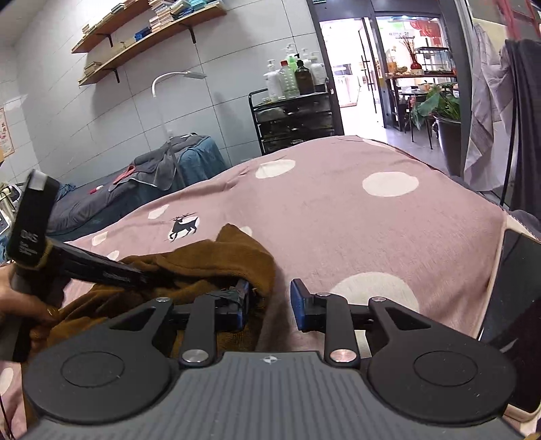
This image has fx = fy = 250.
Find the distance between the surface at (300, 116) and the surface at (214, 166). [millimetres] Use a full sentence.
Taking depth into account, the surface at (300, 116) and the surface at (214, 166) are 539 millimetres apart.
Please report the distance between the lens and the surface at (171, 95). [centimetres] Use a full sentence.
The z-distance from the camera to the surface at (171, 95) is 140.5 centimetres.
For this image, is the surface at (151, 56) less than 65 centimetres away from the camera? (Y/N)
N
